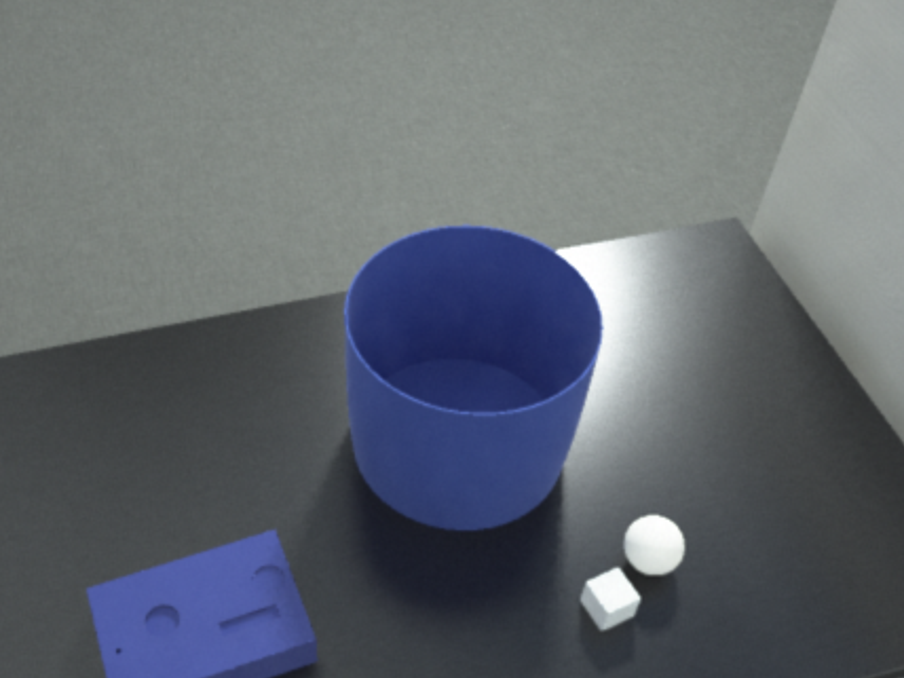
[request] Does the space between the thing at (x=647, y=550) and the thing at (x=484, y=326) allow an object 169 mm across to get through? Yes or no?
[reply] no
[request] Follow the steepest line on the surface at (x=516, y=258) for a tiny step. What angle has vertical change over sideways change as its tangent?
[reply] about 90 degrees
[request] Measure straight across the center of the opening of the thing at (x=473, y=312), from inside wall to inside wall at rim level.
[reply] about 242 mm
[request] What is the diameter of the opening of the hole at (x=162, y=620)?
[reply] about 32 mm
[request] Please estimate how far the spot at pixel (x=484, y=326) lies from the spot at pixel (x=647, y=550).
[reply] about 311 mm
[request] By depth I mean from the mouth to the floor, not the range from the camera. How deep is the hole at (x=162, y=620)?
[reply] about 6 mm
